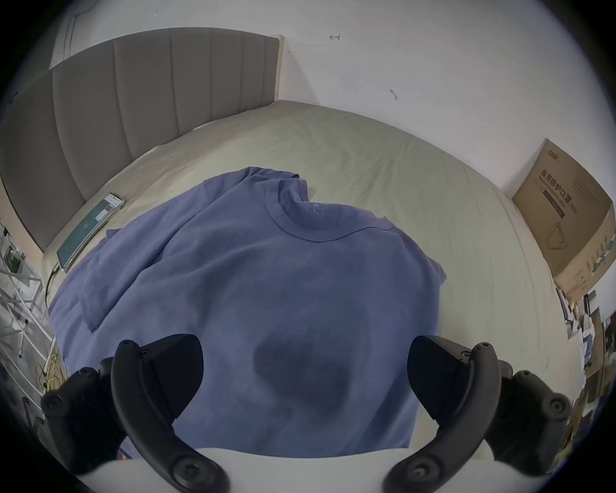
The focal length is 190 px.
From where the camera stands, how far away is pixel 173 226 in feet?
0.596

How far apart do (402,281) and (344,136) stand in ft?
1.496

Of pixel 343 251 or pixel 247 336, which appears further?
pixel 343 251

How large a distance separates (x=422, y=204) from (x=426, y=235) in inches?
3.44

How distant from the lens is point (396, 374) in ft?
0.397

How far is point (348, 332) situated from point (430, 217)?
263 mm

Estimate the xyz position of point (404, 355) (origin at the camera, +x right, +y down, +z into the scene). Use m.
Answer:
(0.082, 0.093, 0.130)

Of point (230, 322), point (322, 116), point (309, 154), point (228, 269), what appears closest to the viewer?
point (230, 322)

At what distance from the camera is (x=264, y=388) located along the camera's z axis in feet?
0.355

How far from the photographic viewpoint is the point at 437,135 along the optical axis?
676 mm

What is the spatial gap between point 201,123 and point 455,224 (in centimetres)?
73.4

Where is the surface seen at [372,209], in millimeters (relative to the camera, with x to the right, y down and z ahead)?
(97, -55, 267)

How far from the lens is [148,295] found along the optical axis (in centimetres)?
12.5

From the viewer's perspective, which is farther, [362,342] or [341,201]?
[341,201]

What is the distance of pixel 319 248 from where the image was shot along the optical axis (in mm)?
186

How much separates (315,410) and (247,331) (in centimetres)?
8.1

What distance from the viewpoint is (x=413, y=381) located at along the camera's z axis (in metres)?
0.065

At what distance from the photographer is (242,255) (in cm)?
16.6

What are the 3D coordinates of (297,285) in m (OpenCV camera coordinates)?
(-0.009, 0.033, 0.160)

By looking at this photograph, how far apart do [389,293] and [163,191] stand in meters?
0.342

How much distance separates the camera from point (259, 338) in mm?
130

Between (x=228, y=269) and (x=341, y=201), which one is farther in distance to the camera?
(x=341, y=201)

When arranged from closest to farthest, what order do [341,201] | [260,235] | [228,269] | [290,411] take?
[290,411] → [228,269] → [260,235] → [341,201]
